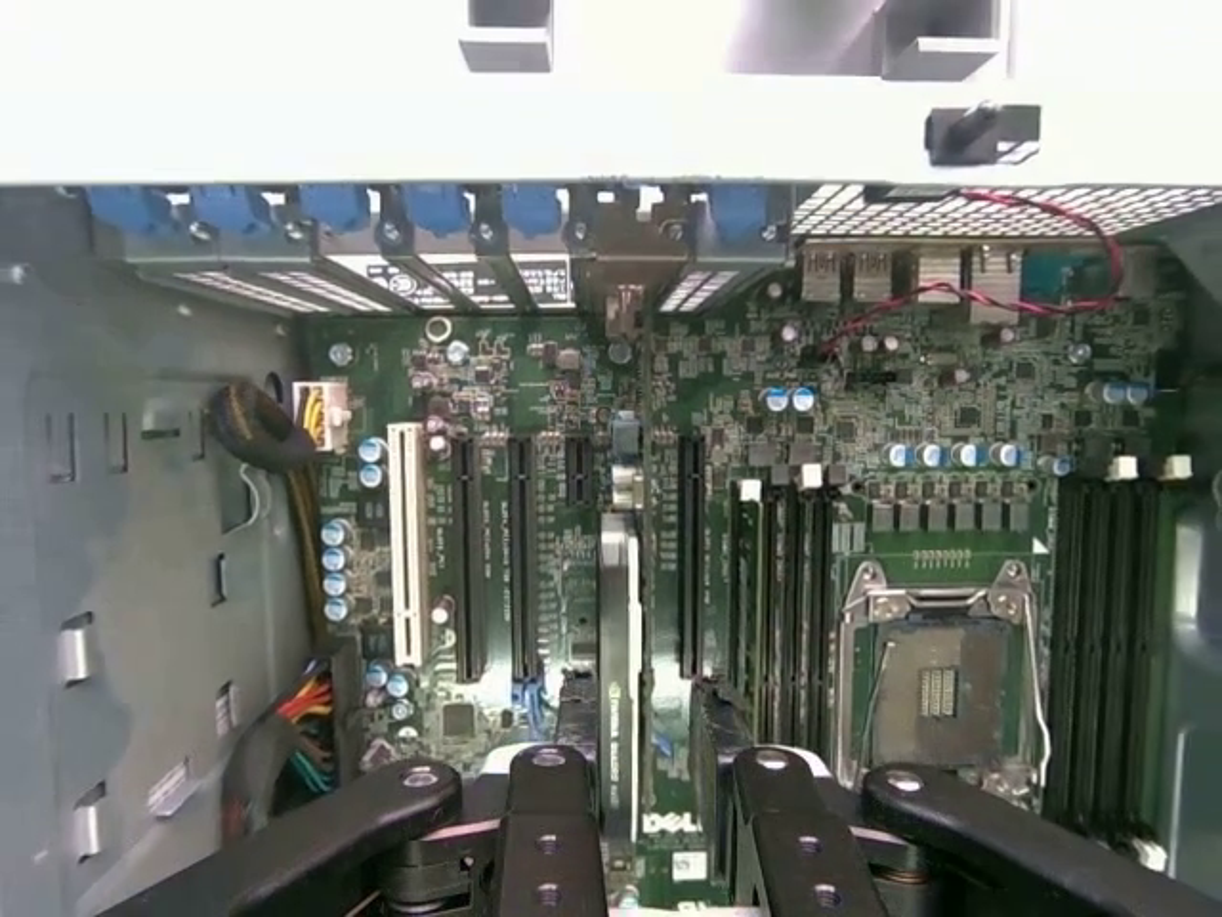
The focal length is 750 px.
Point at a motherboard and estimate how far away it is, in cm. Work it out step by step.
Location: (575, 516)
Edges: (336, 633), (1157, 532)
Size in pixels = √((1157 - 336)² + (633 - 532)²) = 827 px
True size ≈ 31.0 cm
Distance from the camera = focal length · true size / size in pixels = 750 · 31.0 / 827 = 28.1 cm
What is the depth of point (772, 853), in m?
0.082
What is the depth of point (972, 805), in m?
0.094
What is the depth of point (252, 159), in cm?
11.8
